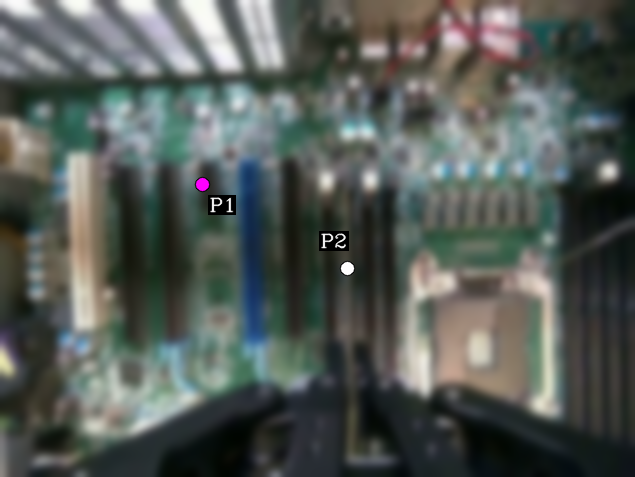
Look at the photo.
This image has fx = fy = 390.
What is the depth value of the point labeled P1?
7.6 inches.
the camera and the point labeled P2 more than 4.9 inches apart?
Yes
